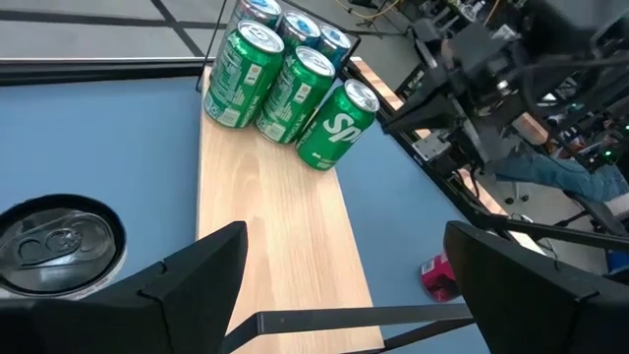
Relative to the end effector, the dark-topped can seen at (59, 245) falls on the left.
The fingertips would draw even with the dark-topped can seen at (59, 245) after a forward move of 3 cm.
